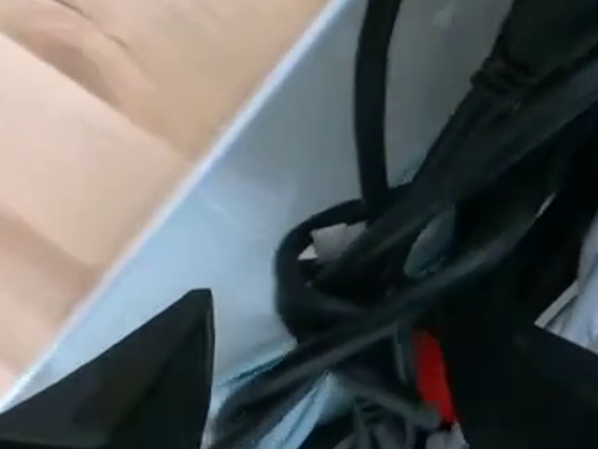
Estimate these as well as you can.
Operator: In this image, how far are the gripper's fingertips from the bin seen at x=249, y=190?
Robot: roughly 48 mm
